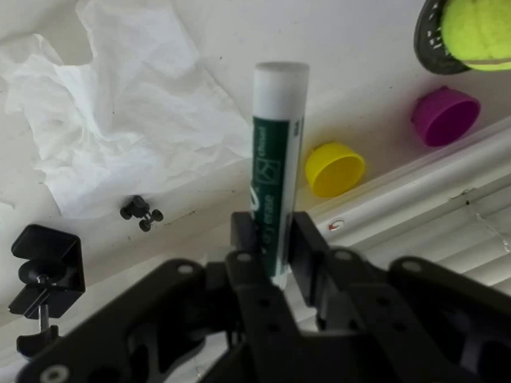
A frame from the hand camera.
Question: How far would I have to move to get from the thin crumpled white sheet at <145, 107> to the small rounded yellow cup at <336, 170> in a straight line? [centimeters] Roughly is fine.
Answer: I get 22 cm.

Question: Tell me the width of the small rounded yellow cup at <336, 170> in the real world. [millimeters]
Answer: About 58 mm across.

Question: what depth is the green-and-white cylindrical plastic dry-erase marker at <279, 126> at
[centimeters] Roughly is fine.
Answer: I'd estimate 14 cm.

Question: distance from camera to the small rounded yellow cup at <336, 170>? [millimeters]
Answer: It's 436 mm away.

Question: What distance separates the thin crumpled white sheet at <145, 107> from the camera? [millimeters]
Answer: Looks like 339 mm.

